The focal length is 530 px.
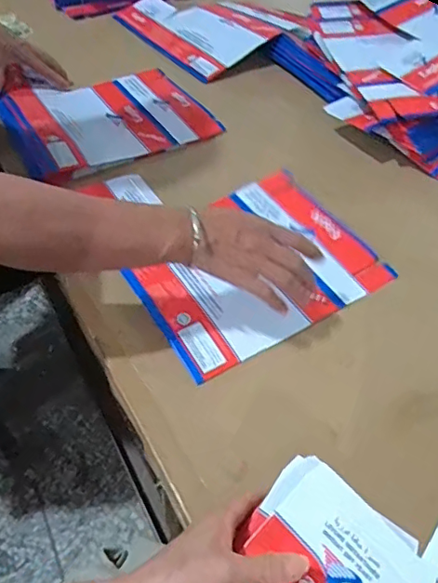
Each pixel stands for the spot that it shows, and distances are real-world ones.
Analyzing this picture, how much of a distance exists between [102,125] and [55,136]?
0.086 m

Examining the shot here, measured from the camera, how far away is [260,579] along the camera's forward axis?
0.360 metres

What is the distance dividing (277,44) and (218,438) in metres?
0.776

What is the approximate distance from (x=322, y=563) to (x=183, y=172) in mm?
585

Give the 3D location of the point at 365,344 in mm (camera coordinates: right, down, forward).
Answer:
(164, 59, 601)

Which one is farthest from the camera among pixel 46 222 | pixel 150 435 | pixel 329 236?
pixel 329 236

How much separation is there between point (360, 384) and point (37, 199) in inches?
14.76

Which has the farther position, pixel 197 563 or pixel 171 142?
pixel 171 142

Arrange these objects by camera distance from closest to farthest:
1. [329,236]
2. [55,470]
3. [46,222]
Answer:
[46,222] < [329,236] < [55,470]

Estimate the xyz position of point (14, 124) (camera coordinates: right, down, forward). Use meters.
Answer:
(-0.326, -0.267, 0.829)

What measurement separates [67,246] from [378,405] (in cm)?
35.3

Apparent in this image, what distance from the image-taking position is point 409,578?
377 mm

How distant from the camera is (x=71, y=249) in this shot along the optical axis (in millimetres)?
465

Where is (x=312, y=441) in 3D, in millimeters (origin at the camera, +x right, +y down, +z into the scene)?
(92, 147, 530)

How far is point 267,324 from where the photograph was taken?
61.7cm

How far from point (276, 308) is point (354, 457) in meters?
0.164

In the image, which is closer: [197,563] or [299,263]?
[197,563]

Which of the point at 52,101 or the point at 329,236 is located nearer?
the point at 329,236

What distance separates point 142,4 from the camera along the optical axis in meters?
1.139

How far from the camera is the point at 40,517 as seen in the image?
1147mm

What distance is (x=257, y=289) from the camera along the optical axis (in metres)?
0.539

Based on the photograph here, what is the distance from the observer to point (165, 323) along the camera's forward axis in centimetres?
59.5

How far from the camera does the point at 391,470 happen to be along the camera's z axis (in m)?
0.523
